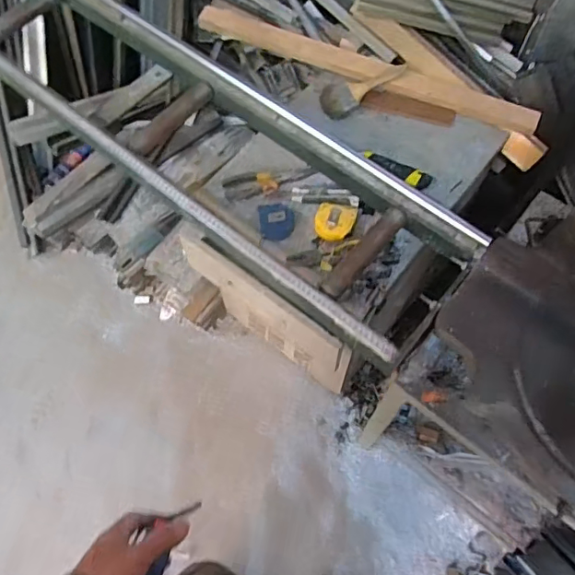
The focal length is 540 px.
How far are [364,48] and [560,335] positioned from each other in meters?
0.737

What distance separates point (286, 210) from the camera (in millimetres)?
979

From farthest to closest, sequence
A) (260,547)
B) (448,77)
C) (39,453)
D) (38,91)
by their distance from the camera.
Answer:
(39,453) > (260,547) > (448,77) > (38,91)

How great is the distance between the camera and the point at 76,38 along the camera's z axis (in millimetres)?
1532

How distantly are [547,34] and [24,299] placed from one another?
153.2 centimetres

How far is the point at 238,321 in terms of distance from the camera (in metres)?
1.552

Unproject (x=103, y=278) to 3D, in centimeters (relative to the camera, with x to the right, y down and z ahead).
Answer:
(-55.8, -2.7, 163.3)

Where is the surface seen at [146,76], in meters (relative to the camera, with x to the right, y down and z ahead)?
(-0.292, -0.437, 1.116)

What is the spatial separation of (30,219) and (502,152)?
1.261 metres

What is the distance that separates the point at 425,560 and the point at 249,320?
738 millimetres

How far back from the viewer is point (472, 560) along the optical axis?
1277 millimetres

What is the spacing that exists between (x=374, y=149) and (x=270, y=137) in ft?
0.688

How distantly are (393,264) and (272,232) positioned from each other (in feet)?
0.729

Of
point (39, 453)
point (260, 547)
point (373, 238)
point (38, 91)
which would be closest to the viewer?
point (373, 238)

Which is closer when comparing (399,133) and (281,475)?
(399,133)

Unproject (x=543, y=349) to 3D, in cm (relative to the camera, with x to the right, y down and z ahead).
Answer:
(38.1, 9.3, 80.2)

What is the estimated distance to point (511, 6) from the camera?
1113 mm

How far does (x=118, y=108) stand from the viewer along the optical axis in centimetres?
107.2

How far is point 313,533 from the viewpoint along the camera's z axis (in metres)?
1.338

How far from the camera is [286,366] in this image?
154.6cm

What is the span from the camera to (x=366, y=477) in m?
1.374

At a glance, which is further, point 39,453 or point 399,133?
point 39,453
